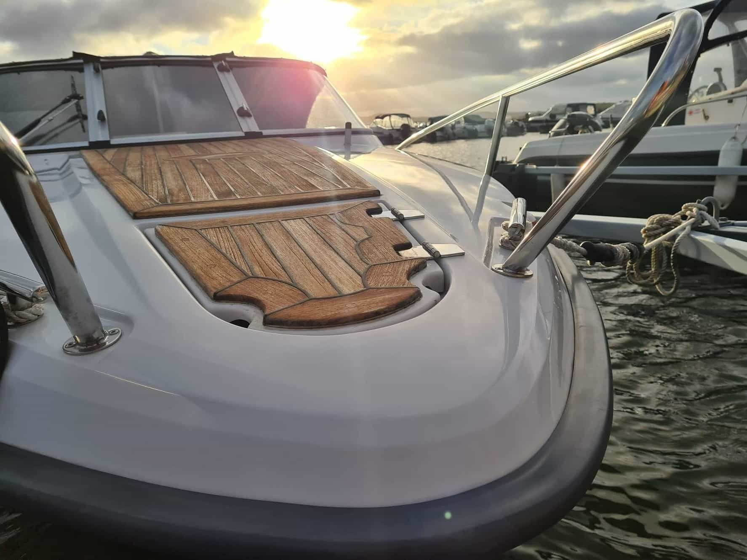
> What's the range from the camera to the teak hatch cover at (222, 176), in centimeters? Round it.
Its depth is about 224 centimeters.
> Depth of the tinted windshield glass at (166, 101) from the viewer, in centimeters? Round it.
294 centimeters, roughly.
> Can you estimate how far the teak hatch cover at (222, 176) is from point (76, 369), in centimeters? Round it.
~91 centimeters
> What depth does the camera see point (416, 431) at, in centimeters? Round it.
Close to 142 centimeters.
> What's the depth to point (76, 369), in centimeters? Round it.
That's 150 centimeters.
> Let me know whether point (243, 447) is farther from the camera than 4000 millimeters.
No
